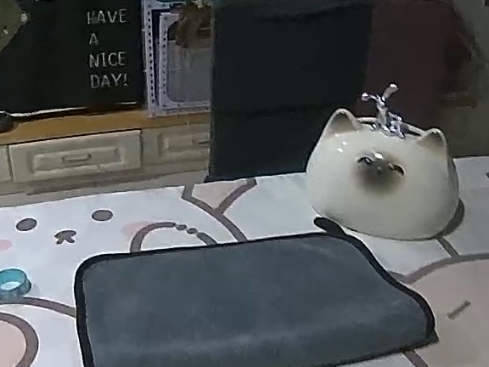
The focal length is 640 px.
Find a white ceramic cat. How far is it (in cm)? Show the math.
Position in the image: (379, 177)
Endpoints: (323, 132), (459, 200)
Size in the image = sqrt((459 - 323)**2 + (200 - 132)**2) = 152 px
Real size ~ 17.2 cm
Distance from the camera = focal length * real size / size in the image = 640 * 17.2 / 152 = 72.4 cm
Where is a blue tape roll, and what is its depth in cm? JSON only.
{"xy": [8, 284], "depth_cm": 59.8}
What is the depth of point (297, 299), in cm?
58.5
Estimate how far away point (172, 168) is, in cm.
237.5
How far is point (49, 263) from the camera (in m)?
0.639
